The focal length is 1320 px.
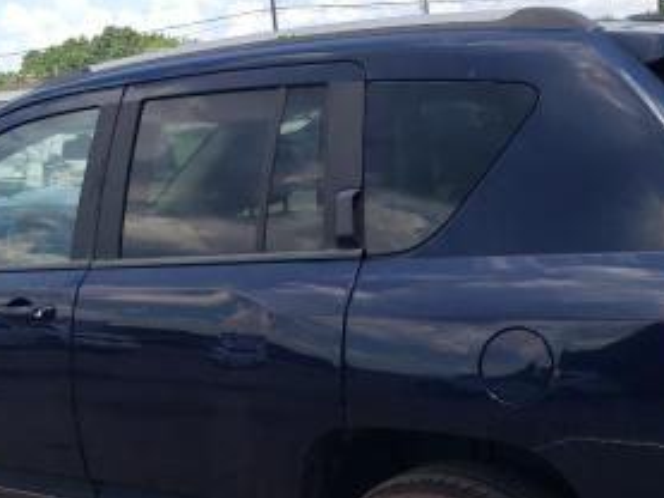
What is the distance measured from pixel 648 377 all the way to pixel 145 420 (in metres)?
1.55

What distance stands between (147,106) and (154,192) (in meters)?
0.29

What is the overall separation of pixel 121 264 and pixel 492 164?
1.26 m

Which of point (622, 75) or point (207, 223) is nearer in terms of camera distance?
point (622, 75)

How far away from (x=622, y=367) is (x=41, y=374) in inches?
76.2

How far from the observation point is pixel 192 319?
3.68 meters

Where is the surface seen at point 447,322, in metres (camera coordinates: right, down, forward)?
(0.28, 0.18, 3.17)

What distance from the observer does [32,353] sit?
4.10 m

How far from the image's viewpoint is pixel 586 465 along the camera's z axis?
2.99 meters

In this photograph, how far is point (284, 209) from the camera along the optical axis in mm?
3658

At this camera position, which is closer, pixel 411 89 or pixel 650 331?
pixel 650 331

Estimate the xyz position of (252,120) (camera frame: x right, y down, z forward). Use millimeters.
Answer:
(-227, -364, 3800)

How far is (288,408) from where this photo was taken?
11.3ft

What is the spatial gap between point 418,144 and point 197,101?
0.82 m

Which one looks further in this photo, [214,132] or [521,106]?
[214,132]

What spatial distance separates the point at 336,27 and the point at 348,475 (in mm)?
1287

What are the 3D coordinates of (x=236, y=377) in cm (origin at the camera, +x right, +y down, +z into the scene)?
(-26, 35, 357)

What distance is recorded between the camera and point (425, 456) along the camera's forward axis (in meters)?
3.39

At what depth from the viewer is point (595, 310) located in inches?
117

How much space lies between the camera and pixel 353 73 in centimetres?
361

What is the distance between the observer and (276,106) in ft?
12.3
